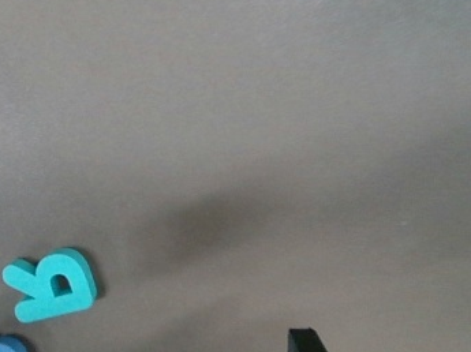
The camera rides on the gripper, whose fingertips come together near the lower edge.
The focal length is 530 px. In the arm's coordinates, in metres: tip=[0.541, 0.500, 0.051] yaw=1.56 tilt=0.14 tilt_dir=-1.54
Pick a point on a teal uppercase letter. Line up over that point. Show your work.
Teal uppercase letter: pixel (51, 299)
Spot straight below the gripper: (158, 275)
Error right in the image ≈ -0.043 m
Error up in the image ≈ -0.008 m
Image right, in the arm's axes = (cos(yaw), sin(yaw)) = (cos(1.56), sin(1.56)) = (0.011, 1.000)
Image up, in the arm's axes = (-sin(yaw), cos(yaw)) = (-1.000, 0.011)
Move = error right × image right + error up × image up = -0.043 × (0.011, 1.000) + (-0.008) × (-1.000, 0.011) = (0.008, -0.043) m
Goal = tip + move = (0.541, 0.500) + (0.008, -0.043) = (0.549, 0.457) m
Length of the move = √(0.008² + (-0.043)²) = 0.044 m
Lined up before the move (within 0.02 m)? 0.044 ≥ 0.02, so no
